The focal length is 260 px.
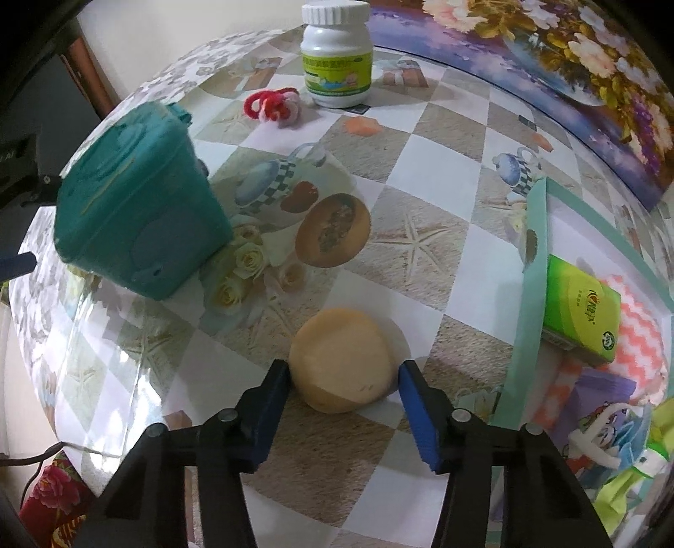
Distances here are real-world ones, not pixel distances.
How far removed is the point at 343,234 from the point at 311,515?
6.38 inches

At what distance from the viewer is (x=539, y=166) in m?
0.170

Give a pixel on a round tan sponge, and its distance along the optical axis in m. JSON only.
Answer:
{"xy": [342, 358], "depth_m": 0.114}

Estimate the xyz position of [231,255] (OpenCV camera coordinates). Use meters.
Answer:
(-0.067, -0.025, 0.147)

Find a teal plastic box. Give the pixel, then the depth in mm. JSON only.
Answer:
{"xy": [135, 211], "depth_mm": 76}

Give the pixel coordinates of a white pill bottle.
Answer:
(338, 63)

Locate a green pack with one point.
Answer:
[583,315]

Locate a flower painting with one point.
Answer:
(569,54)

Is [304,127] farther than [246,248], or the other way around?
[304,127]

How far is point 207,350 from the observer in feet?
0.429

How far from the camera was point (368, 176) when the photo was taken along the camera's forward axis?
6.37 inches

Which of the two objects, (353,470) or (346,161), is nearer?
(353,470)

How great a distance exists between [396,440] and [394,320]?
64 mm

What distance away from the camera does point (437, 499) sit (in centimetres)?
10.4

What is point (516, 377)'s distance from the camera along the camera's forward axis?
10.6cm

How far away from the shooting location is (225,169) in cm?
16.8

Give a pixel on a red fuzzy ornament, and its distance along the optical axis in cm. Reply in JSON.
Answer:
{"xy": [273, 106], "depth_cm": 15.8}

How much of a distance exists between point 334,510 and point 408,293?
5.02 inches

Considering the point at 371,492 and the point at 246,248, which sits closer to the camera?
the point at 371,492

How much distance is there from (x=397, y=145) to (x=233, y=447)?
20.9 centimetres

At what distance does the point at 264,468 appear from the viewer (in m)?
0.111

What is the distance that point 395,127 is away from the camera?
0.585 feet

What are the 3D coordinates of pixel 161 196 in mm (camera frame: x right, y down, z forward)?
(-74, -41, 82)
